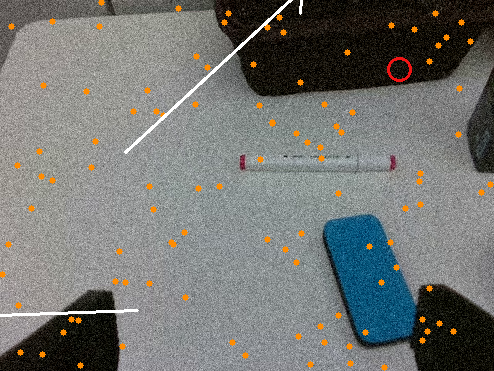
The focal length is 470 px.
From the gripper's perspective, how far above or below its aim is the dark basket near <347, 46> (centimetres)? Jog 2.3 centimeters up.
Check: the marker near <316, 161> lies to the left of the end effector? no
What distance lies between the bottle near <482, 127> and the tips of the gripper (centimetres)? approx 37.9 centimeters
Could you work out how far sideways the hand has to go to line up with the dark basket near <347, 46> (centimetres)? Looks like 9.3 centimeters to the right.
